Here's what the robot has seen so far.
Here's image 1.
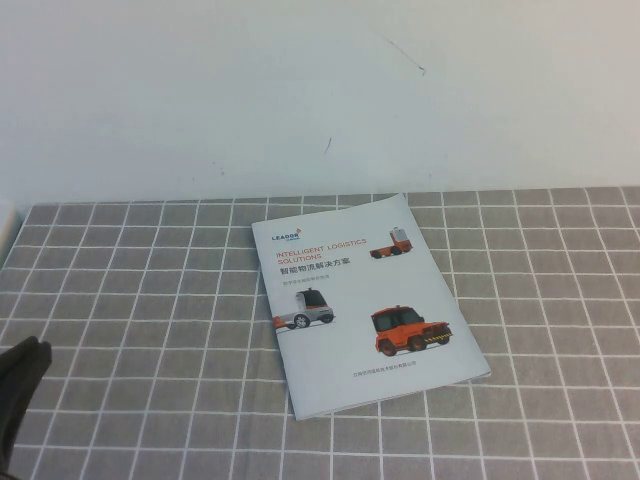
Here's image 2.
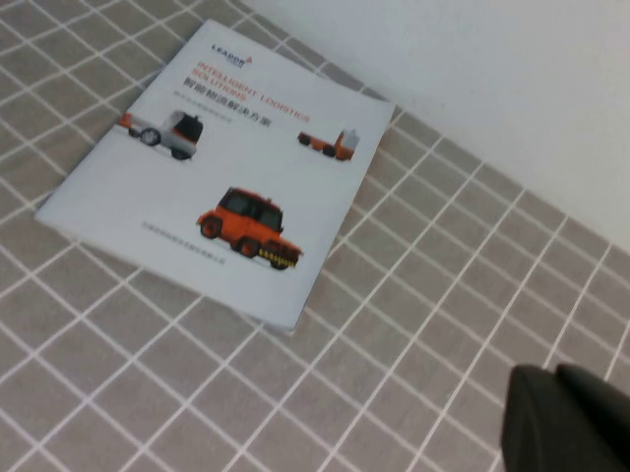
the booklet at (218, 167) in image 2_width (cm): 21.1
